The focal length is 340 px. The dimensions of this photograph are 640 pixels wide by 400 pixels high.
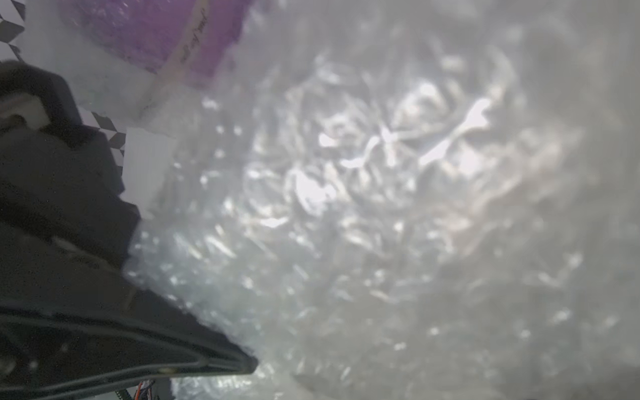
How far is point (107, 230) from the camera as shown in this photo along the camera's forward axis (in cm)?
10.1

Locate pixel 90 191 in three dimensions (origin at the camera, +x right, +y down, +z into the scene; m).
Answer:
(-0.062, -0.001, 0.104)

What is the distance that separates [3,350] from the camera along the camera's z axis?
0.109 m

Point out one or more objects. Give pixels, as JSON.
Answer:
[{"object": "wrap", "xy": [400, 229]}]

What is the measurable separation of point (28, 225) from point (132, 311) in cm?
3.2

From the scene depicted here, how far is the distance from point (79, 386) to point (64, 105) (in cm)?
8.6

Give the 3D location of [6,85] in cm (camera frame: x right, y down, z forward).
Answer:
(-9.5, -3.2, 12.3)

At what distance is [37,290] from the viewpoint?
88mm

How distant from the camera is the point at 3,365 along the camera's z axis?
0.353 feet

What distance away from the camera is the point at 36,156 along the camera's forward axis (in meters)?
0.102

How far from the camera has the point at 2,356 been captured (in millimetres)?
108

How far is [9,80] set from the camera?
0.123 metres

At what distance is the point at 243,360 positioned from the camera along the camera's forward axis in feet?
0.365
